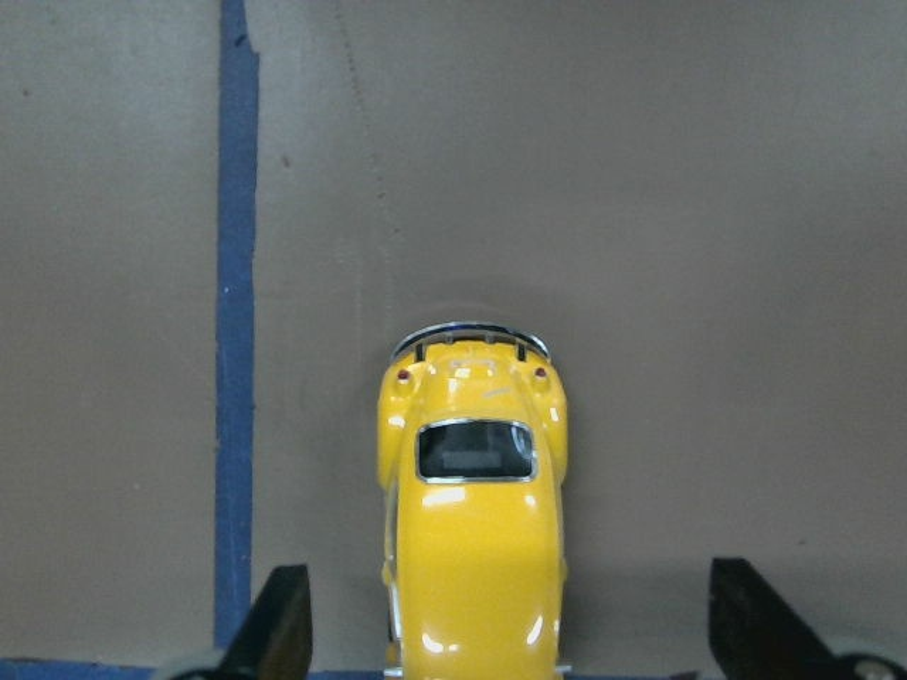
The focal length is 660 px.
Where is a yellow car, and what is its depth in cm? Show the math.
Position in the image: (471, 404)
Endpoints: (387, 501), (560, 500)
Apparent span = √((560 - 387)² + (501 - 500)²) = 173 px
True span ≈ 4.1 cm
Distance = focal length × true span / apparent span = 660 × 4.1 / 173 = 15.6 cm
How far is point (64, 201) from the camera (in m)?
0.173
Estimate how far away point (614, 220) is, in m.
0.177
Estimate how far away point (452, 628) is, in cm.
14.7
